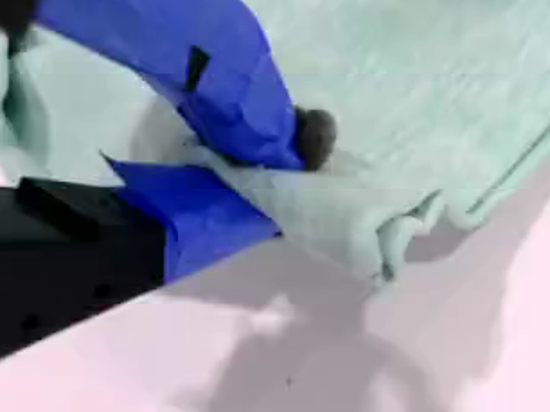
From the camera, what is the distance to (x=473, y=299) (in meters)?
0.139

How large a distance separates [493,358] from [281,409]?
0.169 ft

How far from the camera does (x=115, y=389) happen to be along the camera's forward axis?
0.659 ft

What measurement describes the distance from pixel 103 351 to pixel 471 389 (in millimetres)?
105

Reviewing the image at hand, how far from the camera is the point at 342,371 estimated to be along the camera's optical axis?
15.6 cm

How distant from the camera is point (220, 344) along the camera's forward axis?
180mm

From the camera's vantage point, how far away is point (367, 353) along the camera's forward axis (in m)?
0.153

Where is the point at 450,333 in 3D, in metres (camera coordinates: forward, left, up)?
(0.141, -0.033, -0.026)

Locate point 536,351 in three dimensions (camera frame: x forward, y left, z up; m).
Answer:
(0.130, -0.046, -0.028)

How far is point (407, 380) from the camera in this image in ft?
0.479

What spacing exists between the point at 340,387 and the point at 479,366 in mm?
32

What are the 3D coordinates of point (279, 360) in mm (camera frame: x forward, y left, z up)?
(167, -1, -37)

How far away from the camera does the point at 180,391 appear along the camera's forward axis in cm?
18.6

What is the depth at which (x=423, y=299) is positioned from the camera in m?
0.146

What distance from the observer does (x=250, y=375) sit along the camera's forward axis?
172mm
